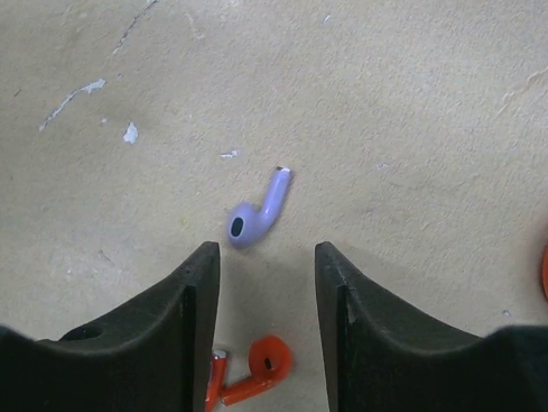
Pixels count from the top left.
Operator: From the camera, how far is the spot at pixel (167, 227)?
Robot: I'd estimate 16.3 cm.
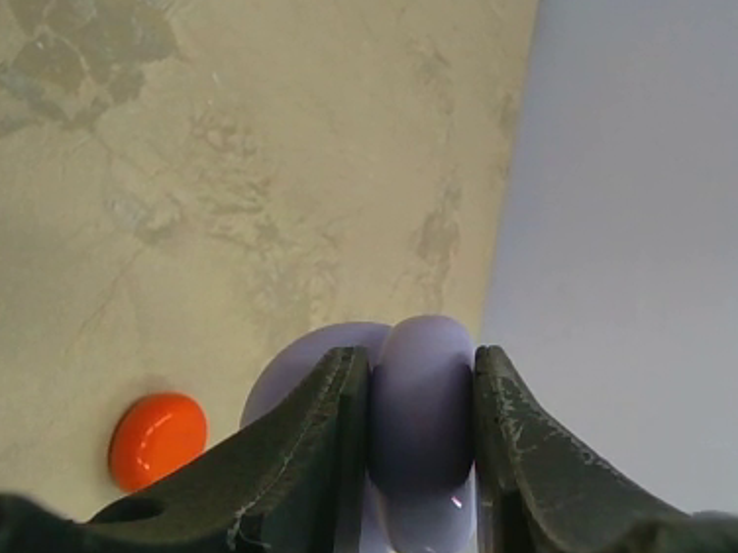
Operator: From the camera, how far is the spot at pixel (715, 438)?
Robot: I'd estimate 68.9 cm.
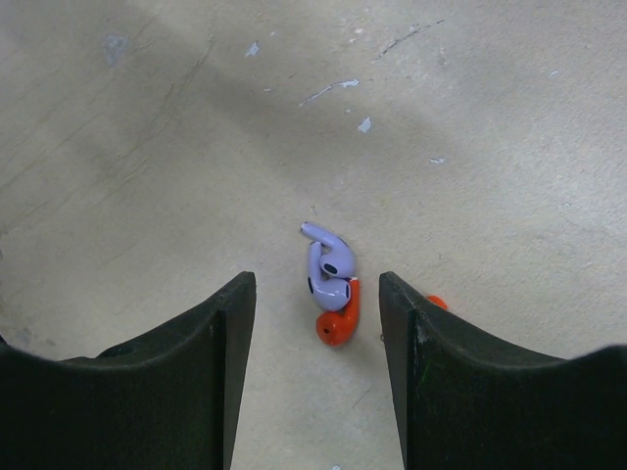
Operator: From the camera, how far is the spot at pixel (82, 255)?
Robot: I'd estimate 21.8 cm.
